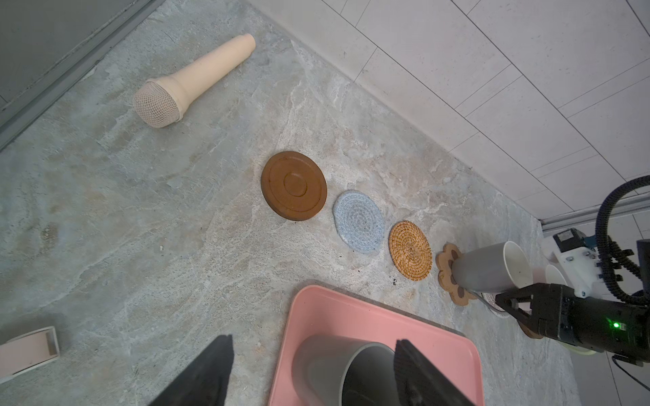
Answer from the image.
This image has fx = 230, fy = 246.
What is the distance between the camera and the grey mug at pixel 488,269? Use cm. Round it.
40
Measure the sideways offset of the grey mug at pixel 488,269 from the jaws. Use cm. Round it.
right by 30
